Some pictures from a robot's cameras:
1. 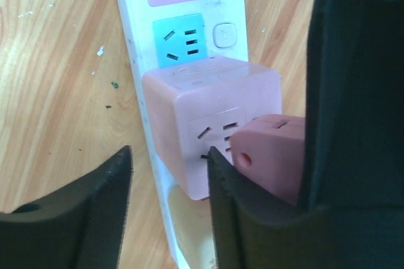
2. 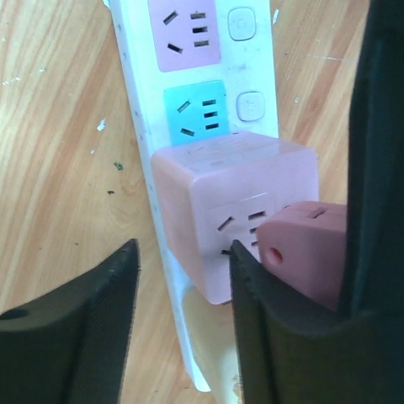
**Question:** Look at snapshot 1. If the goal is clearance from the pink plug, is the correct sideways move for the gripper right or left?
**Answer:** left

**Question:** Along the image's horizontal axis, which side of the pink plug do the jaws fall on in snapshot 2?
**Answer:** left

